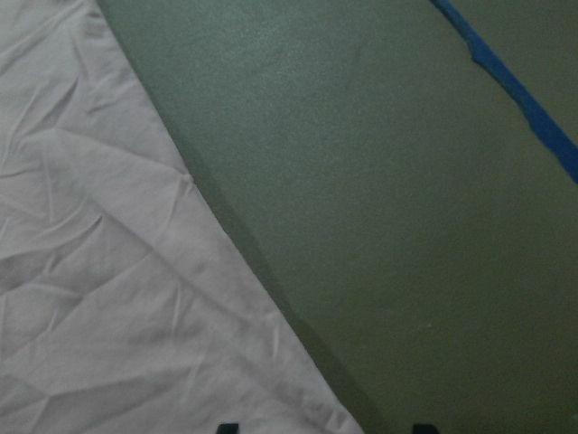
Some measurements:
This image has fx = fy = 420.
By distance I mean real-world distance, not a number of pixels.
Query: Work out how far the spot at <288, 315> is from the spot at <9, 353>. Reply in plain English.
Result: 4.8 in
Query: Work out how far the spot at <233, 152> is from the spot at <125, 334>. Reply in plain English.
Result: 3.6 in
Query: Work out how far the spot at <215, 363> is from the spot at <449, 247>. Reply in plain English.
Result: 4.2 in
Query: Distance from camera to the spot at <215, 363>: does it exceed 15 in? Return a boolean.
Result: false
Query: Report the depth value at the spot at <9, 353>. Reply in plain English.
Result: About 7.1 in.
Query: How far away from the viewer does the spot at <125, 334> sit? Reply in plain English.
Result: Roughly 6.9 in.
